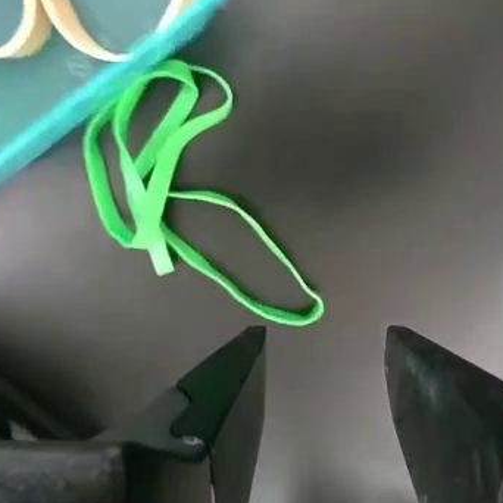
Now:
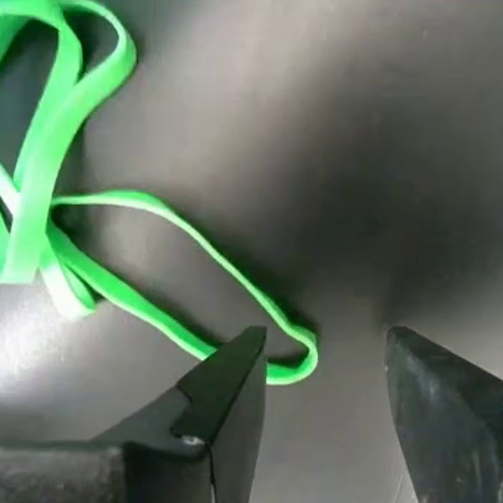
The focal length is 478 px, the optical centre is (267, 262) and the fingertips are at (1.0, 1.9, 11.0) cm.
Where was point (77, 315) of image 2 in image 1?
[165, 272]
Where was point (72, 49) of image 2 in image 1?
[190, 101]
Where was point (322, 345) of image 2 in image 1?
[327, 301]
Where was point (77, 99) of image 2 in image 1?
[184, 132]
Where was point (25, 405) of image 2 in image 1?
[115, 340]
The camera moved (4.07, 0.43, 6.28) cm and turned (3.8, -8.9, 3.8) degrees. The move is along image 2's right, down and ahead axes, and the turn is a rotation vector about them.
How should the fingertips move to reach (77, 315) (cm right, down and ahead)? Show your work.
Match in image 1: (165, 272)
Lens distortion: small
Without the rotation = (165, 272) rotated by (-3.8, 8.9, -3.8) degrees = (242, 308)
Parallax in x = 242 - 77 = 165 px
Pixels from centre = 242 - 267 = -25 px
Depth = (focal length * move right - pixels from centre * move ahead) / parallax = (478 * 4.07 - (-25) * 6.28) / 165 = (1945.46 - (-157)) / 165 = 2102.46 / 165 = 12.7 cm
Right of the camera = (x - centre x) * depth / focal length = (77 - 267) * 12.7 / 478 = -5.0 cm
Down from the camera = (y - centre y) * depth / focal length = (315 - 262) * 12.7 / 478 = 1.4 cm
Offset = (right, down, depth) - fingertips = (-5.0, 1.4, 12.7) - (1.0, 1.9, 11.0) = (-6.0, -0.5, 1.7) cm
Is that point where the fingertips would close? no
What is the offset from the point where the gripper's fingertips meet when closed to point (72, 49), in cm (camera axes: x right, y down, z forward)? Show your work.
Match in image 1: (190, 101)
Lens distortion: small
Without the rotation = (190, 101) rotated by (-3.8, 8.9, -3.8) degrees = (257, 140)
Parallax in x = 257 - 72 = 185 px
Pixels from centre = 257 - 267 = -10 px
Depth = (focal length * move right - pixels from centre * move ahead) / parallax = (478 * 4.07 - (-10) * 6.28) / 185 = (1945.46 - (-62.8)) / 185 = 2008.26 / 185 = 10.9 cm
Right of the camera = (x - centre x) * depth / focal length = (72 - 267) * 10.9 / 478 = -4.4 cm
Down from the camera = (y - centre y) * depth / focal length = (49 - 262) * 10.9 / 478 = -4.9 cm
Offset = (right, down, depth) - fingertips = (-4.4, -4.9, 10.9) - (1.0, 1.9, 11.0) = (-5.4, -6.8, -0.1) cm
Is that point where the fingertips would close? no
